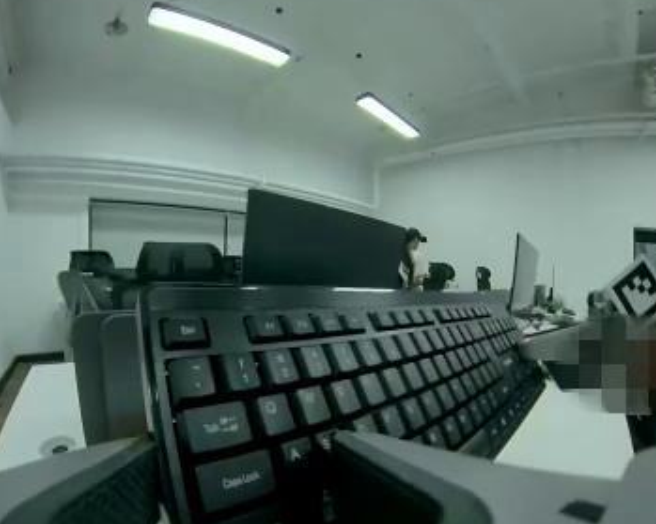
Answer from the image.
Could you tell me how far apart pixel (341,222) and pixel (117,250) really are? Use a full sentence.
Measured point to point, pixel (341,222) and pixel (117,250) are 3.0 m apart.
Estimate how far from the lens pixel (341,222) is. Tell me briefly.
Pixel (341,222) sits 0.7 m from the camera.
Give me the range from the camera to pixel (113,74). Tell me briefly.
The camera's distance to pixel (113,74) comes out to 2.2 m.
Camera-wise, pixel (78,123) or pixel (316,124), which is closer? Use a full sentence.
From the camera's viewpoint, the closer of pixel (78,123) and pixel (316,124) is pixel (78,123).
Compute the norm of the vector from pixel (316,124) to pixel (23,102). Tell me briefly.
The 3D distance between pixel (316,124) and pixel (23,102) comes to 3.6 m.
